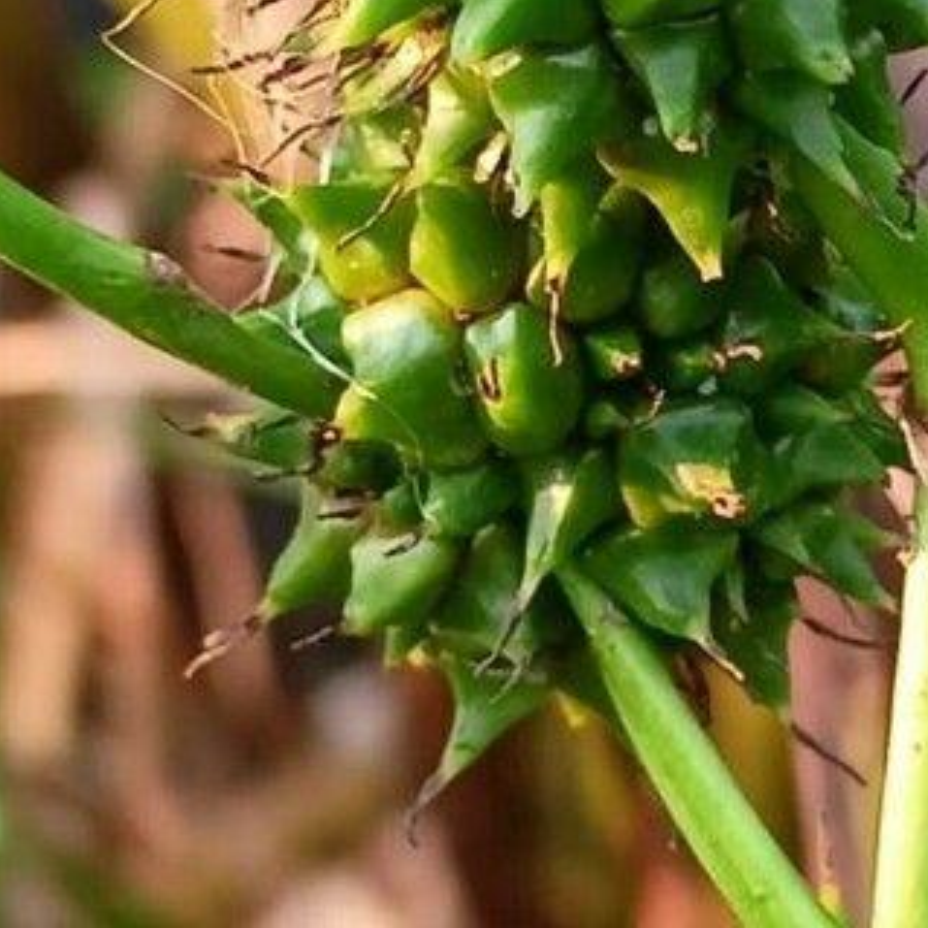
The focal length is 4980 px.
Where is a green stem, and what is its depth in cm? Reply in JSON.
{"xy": [690, 772], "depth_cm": 14.8}
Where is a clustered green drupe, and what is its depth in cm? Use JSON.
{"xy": [612, 18], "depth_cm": 14.1}
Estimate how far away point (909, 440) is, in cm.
15.2
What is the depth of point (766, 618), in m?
0.15
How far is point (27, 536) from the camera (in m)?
0.29
